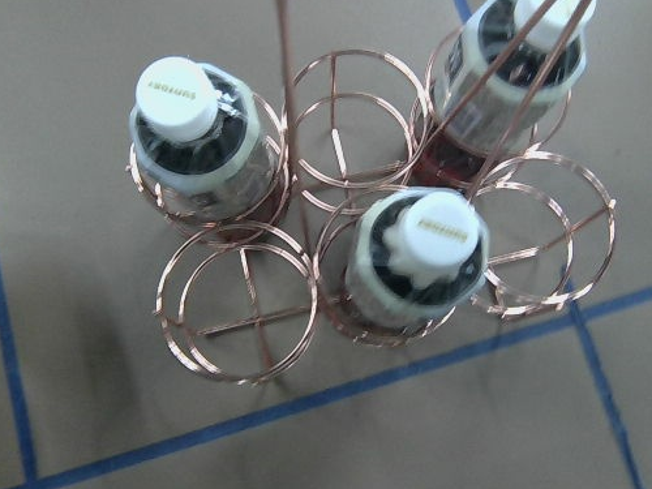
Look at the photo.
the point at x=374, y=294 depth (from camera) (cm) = 27.6
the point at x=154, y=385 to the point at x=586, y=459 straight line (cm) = 31.0
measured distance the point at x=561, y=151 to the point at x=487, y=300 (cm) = 13.5
